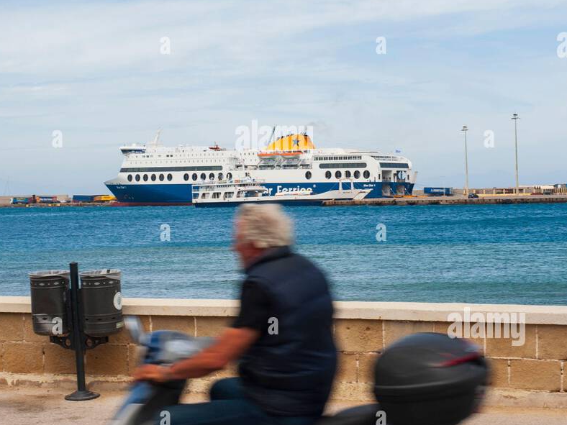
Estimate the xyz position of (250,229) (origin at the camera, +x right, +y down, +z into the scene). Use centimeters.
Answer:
(-11, 6, 290)

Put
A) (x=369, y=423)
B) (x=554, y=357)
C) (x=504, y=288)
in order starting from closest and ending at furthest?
(x=369, y=423) → (x=554, y=357) → (x=504, y=288)

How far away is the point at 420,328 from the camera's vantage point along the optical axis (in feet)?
19.5

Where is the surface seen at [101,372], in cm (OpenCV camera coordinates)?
(-139, 122, 666)

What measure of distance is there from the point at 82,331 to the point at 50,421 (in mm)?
840

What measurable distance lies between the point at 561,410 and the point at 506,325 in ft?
2.09

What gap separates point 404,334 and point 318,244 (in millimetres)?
39626

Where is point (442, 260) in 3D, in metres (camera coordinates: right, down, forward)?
(6.30, 1.91, 34.63)

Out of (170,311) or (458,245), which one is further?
(458,245)

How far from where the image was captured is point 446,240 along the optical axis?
156 ft

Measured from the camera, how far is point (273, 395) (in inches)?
111

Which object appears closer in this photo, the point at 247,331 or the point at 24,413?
the point at 247,331

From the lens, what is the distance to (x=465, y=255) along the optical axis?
36.5m

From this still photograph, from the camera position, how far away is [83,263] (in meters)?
38.5

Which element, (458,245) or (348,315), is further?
(458,245)

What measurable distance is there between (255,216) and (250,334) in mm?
393

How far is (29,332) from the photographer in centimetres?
679

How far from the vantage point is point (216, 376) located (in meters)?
6.35

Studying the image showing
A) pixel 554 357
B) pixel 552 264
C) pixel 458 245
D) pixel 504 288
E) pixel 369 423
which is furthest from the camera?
pixel 458 245

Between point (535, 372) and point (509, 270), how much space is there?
25.1m

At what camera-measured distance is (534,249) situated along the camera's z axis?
3946 cm

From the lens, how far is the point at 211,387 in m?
3.22

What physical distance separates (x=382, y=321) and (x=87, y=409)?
214cm
